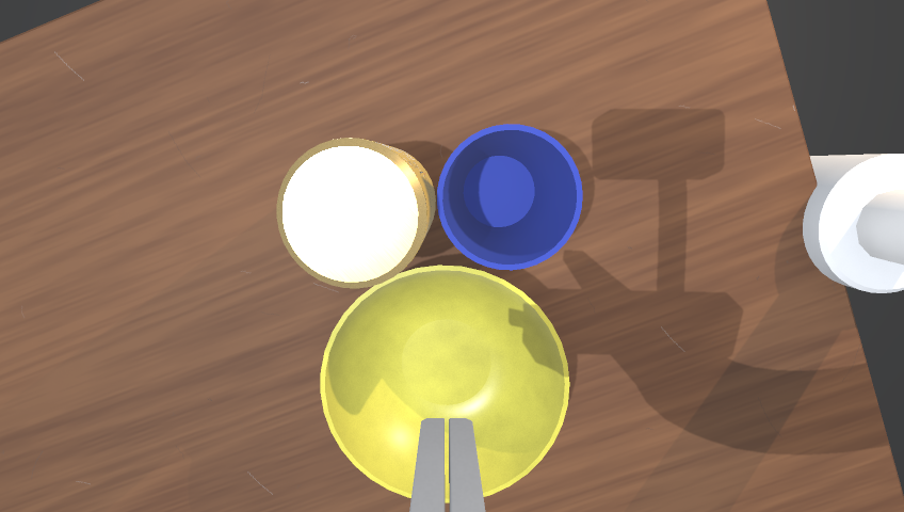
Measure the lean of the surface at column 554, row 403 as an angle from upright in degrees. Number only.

20

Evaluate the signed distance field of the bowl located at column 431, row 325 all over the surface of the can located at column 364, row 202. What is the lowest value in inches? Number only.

0.2

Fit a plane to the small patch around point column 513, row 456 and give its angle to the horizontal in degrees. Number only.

64

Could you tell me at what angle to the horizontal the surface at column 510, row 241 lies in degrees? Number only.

82

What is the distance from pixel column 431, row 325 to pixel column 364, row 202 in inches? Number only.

5.6

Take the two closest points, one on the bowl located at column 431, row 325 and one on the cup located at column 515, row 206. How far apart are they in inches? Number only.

0.5

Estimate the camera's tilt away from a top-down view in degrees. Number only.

9

